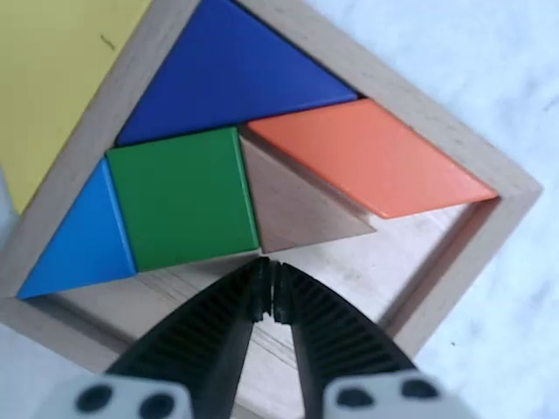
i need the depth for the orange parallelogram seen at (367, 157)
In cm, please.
11.3

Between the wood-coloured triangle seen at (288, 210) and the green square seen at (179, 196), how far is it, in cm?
3.1

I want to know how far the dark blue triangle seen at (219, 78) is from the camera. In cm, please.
10.7

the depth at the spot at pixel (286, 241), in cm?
11.4

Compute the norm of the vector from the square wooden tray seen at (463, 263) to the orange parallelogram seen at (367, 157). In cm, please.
4.5

